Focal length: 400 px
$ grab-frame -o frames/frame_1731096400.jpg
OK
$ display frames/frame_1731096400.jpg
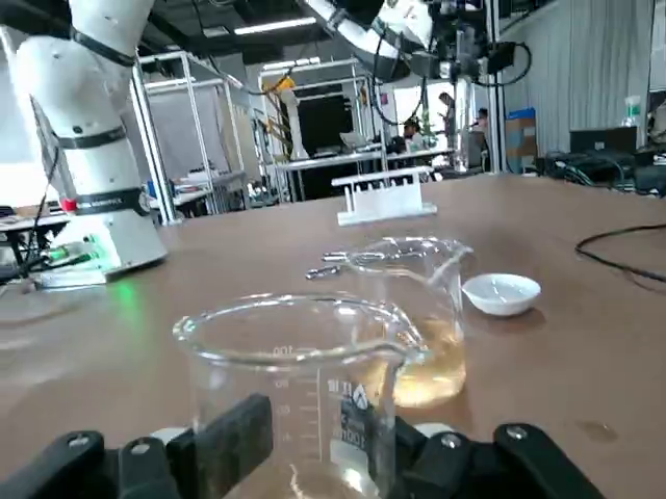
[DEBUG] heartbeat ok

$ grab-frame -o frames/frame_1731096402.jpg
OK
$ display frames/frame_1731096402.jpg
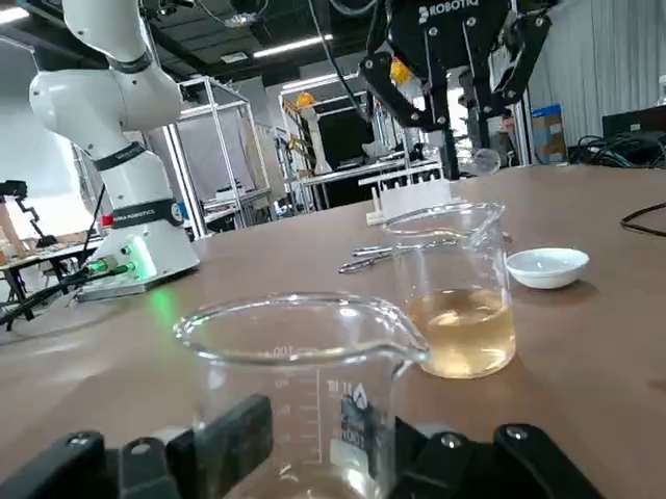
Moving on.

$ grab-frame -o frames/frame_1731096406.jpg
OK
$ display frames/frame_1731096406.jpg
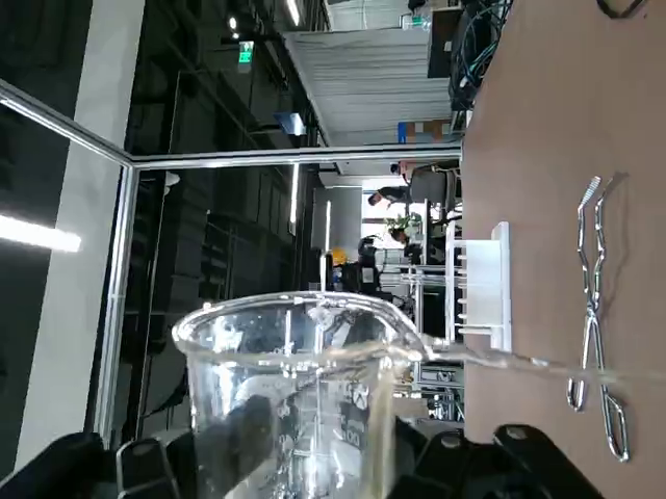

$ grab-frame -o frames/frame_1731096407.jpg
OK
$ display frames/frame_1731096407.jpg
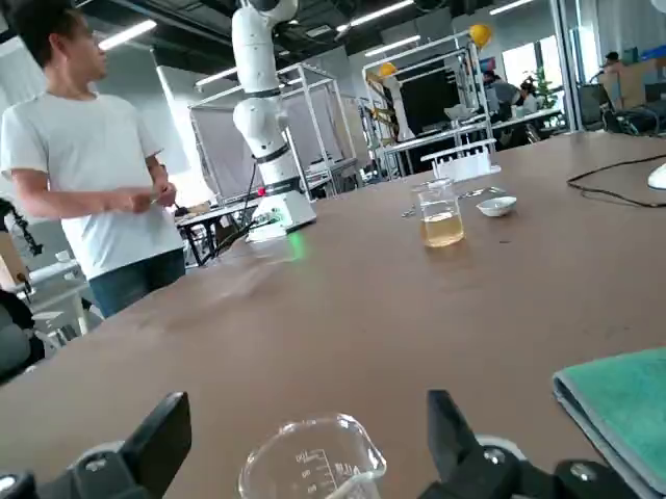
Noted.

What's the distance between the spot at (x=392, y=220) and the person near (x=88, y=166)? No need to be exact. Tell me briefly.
About 97 centimetres.

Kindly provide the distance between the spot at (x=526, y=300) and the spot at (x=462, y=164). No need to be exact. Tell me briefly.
Around 91 centimetres.

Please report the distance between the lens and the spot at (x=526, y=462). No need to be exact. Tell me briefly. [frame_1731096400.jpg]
9 centimetres or so.

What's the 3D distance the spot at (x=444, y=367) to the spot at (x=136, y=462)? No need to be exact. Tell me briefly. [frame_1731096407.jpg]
Roughly 27 centimetres.

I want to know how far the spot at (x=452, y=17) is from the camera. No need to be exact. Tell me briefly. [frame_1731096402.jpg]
Depth: 28 centimetres.

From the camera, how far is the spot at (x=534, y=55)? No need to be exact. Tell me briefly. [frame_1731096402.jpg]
The camera is 28 centimetres from the spot at (x=534, y=55).

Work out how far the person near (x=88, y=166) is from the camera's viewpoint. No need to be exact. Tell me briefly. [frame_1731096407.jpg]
The person near (x=88, y=166) sits about 125 centimetres away.

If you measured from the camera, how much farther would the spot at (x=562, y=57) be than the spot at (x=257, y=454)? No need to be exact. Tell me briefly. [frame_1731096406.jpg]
The spot at (x=562, y=57) sits 36 centimetres further back.

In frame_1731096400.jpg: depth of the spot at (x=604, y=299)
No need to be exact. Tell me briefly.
I'd estimate 37 centimetres.

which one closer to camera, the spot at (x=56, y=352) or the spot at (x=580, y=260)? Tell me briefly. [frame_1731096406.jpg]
The spot at (x=580, y=260), I think.

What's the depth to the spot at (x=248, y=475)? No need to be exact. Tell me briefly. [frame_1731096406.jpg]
It's about 9 centimetres away.

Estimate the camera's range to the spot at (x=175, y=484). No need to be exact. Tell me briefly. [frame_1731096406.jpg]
Maybe 8 centimetres.

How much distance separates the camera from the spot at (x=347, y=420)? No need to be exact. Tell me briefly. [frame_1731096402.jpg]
12 centimetres, roughly.

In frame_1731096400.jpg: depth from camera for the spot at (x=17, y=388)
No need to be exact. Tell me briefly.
Its depth is about 37 centimetres.

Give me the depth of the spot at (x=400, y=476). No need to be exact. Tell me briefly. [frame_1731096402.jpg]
Somewhere near 8 centimetres.

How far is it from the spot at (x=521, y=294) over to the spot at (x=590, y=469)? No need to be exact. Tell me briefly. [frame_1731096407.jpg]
Close to 36 centimetres.

